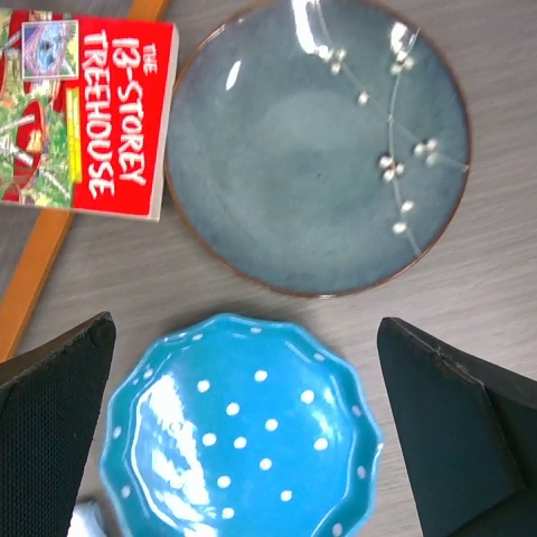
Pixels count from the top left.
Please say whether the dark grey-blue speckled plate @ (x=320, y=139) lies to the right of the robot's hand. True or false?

True.

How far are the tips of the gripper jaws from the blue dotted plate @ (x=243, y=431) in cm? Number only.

19.6

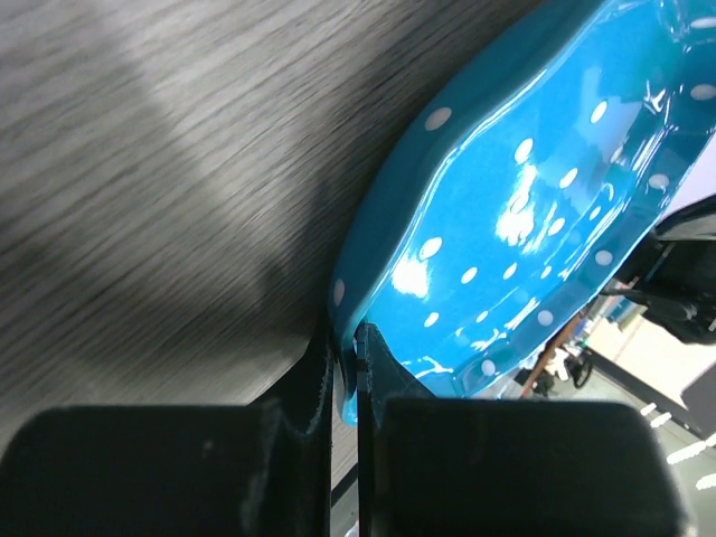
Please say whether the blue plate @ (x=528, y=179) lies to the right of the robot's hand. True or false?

True.

